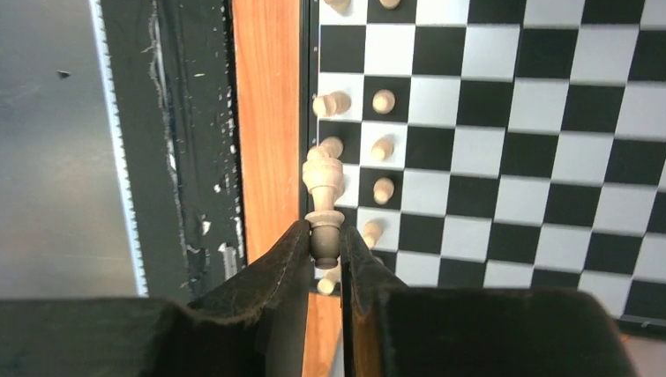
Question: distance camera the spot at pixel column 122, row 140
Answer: 14.6 inches.

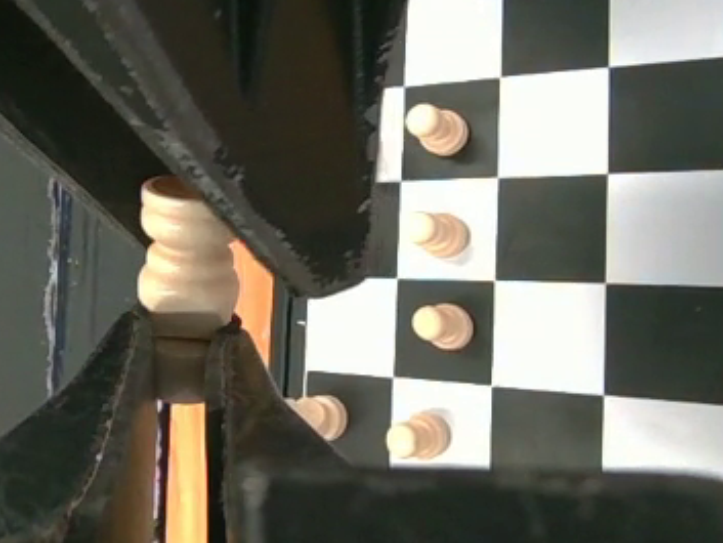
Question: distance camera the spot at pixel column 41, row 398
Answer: 16.3 inches.

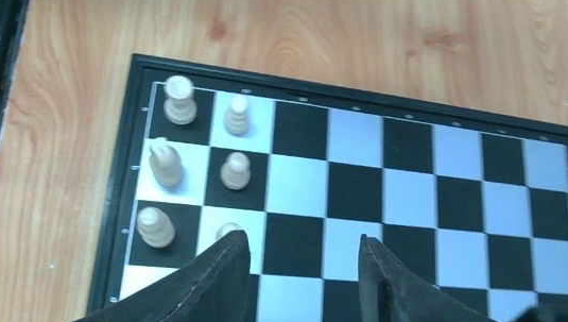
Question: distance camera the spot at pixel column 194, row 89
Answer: 11.0 inches.

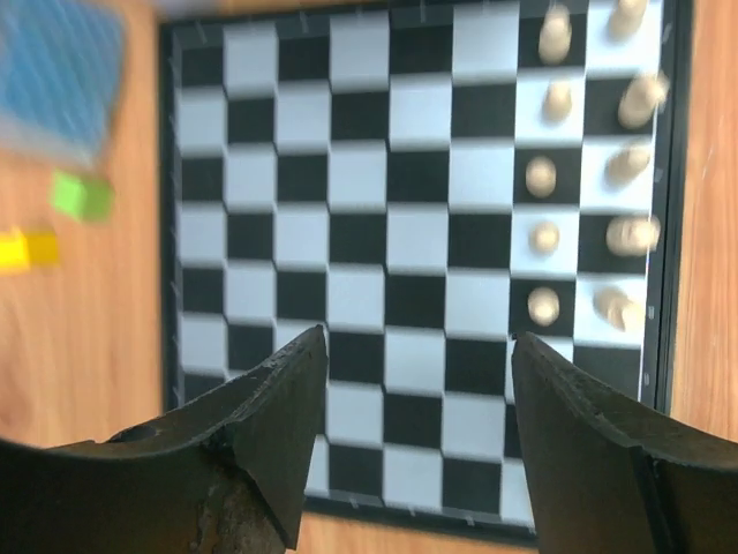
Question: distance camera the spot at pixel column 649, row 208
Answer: 9.6 inches.

